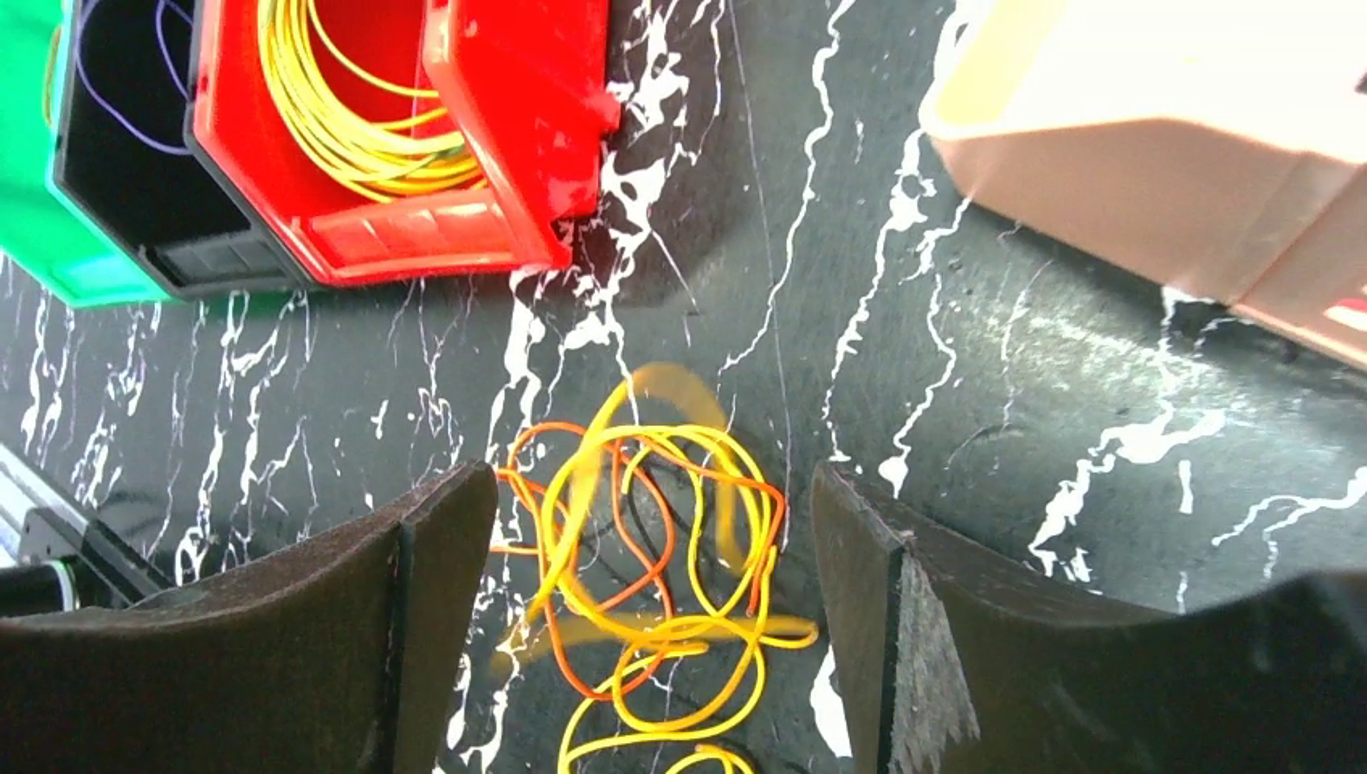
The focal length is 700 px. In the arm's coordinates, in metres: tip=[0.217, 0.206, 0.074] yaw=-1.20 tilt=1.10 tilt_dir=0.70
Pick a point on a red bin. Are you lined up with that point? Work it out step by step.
Red bin: pixel (510, 55)
Going straight down, the gripper lands at: (768, 478)
Offset right in the picture ~ -0.044 m
Offset up in the picture ~ 0.113 m
Picture right, in the arm's axes = (cos(yaw), sin(yaw)) = (cos(-1.20), sin(-1.20)) = (0.362, -0.932)
Picture up, in the arm's axes = (-sin(yaw), cos(yaw)) = (0.932, 0.362)
Move = offset right * picture right + offset up * picture up = -0.044 * (0.362, -0.932) + 0.113 * (0.932, 0.362) = (0.089, 0.082) m
Goal = tip + move = (0.217, 0.206) + (0.089, 0.082) = (0.306, 0.288) m
Length of the move = sqrt(0.089**2 + 0.082**2) = 0.121 m
Lined up (within 0.02 m)? 0.121 >= 0.02, so no
